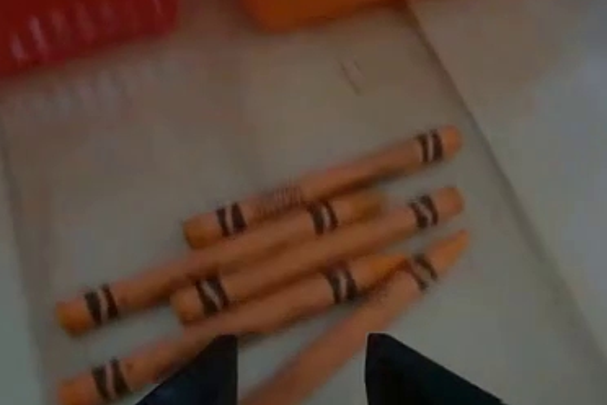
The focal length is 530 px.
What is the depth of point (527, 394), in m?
0.130
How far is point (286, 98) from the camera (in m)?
0.162
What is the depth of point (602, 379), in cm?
13.2
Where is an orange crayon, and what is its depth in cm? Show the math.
Position in the image: (434, 146)
Endpoints: (185, 235), (461, 136)
Size in pixels = sqrt((461 - 185)**2 + (235 - 136)**2) = 293 px
Actual size ~ 8.4 cm
Depth = focal length * actual size / size in pixels = 530 * 8.4 / 293 = 15.2 cm
